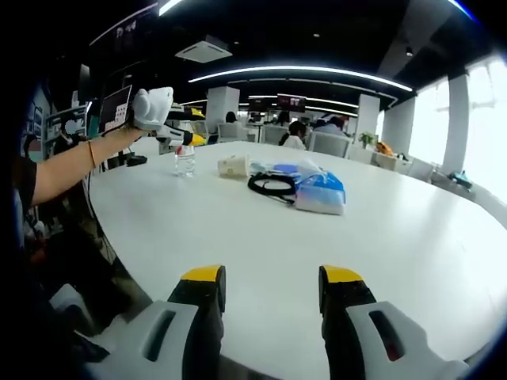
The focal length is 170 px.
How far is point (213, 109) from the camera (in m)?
4.73
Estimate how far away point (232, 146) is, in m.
1.06
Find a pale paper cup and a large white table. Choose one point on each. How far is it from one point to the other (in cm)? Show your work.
Pale paper cup: at (232, 167), depth ≈ 45.6 cm
Large white table: at (261, 237), depth ≈ 24.3 cm
Difference across the image ≈ 16.2 cm
Depth difference = 45.6 - 24.3 = 21.3 cm
Straight-line distance = √(difference across the image² + depth difference²) = √(16.2² + 21.3²) = 26.8 cm
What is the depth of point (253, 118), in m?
4.45
